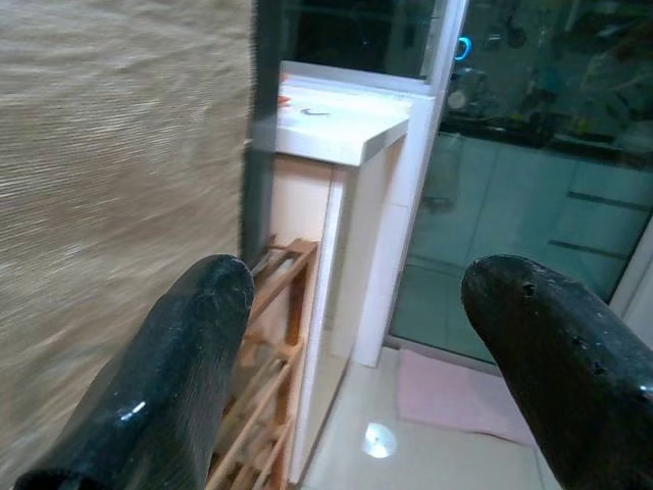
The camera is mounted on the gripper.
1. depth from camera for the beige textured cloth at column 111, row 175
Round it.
approximately 22 cm
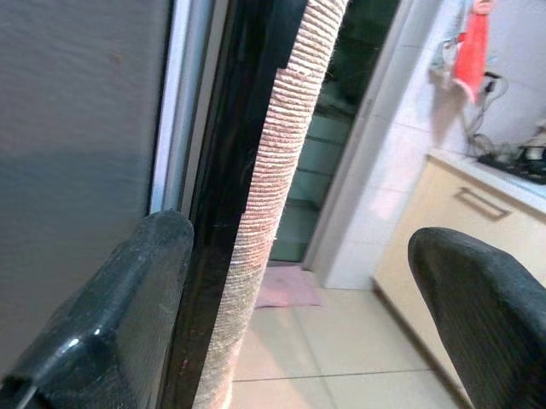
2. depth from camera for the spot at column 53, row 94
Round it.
approximately 8 cm
